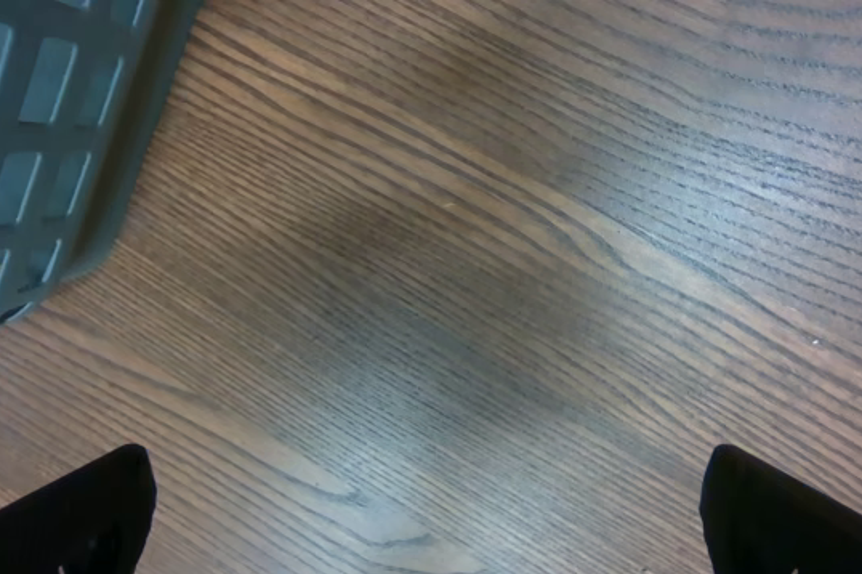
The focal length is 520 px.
The gripper should point straight at the grey basket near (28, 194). How far must it move in each in-plane direction, in m? Left by 0.127 meters, up by 0.027 meters
